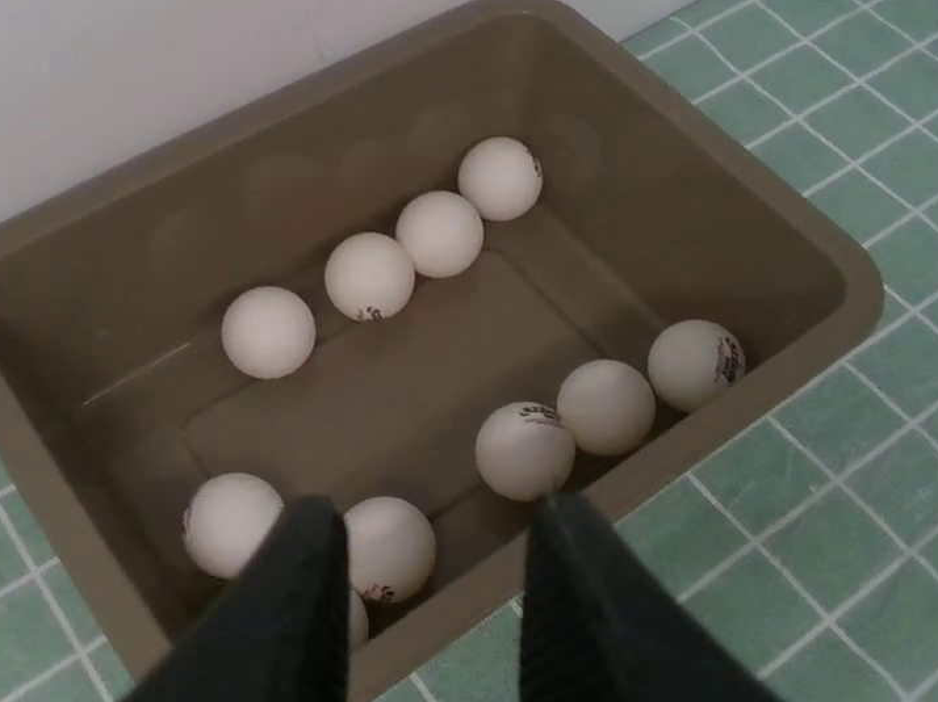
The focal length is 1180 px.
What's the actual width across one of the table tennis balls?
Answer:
Just about 0.038 m.
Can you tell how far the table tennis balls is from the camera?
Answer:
Estimated at 0.536 m.
